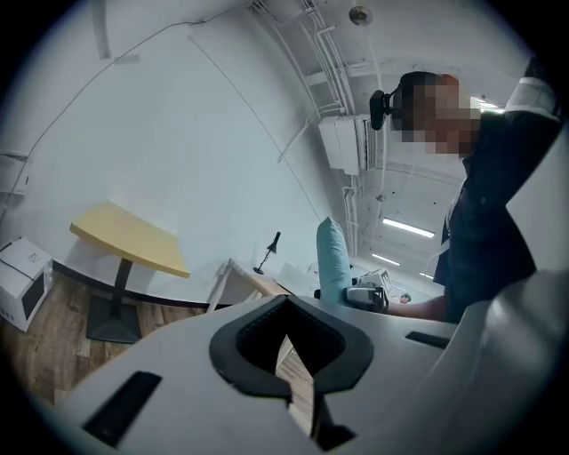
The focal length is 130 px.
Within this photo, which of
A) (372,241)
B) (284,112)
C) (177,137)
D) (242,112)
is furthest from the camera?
(372,241)

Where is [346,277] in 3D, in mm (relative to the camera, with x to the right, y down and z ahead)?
(112, 92, 227)

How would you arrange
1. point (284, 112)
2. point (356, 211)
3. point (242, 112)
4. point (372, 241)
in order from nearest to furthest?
point (242, 112)
point (284, 112)
point (356, 211)
point (372, 241)

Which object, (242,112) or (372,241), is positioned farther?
(372,241)

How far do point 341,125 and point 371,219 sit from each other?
3837mm

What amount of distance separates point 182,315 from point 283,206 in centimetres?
188.0

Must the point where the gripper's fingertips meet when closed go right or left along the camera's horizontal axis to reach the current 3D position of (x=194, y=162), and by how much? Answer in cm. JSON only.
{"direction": "left", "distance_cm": 79.0}

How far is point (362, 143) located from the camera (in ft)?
5.308

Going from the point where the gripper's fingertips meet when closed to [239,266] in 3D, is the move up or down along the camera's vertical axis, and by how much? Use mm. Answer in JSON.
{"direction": "down", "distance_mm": 346}

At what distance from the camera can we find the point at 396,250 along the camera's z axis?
15.629 ft

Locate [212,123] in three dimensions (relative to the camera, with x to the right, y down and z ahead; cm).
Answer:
(-65.5, -93.3, 93.5)

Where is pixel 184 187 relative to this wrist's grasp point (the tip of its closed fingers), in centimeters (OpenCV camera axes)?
(-86.8, -40.4, 85.5)

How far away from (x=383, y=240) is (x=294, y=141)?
5.549 m

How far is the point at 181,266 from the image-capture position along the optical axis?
63.4cm

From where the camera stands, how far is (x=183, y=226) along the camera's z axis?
3.438 ft

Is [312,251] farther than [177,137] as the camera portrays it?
Yes

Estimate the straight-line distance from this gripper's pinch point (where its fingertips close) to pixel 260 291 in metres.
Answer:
1.139

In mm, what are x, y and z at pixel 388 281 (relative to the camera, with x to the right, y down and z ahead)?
(248, 129, 266)

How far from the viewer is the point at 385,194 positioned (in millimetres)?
2981

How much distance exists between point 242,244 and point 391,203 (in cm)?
386.1

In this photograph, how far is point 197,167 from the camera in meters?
0.995

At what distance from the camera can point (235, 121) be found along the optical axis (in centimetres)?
107.1

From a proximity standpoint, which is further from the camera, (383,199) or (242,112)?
(383,199)

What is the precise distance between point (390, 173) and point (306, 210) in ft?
6.916

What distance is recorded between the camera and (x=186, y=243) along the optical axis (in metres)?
1.103

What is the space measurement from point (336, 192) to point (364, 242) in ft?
11.861

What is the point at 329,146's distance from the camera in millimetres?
1918
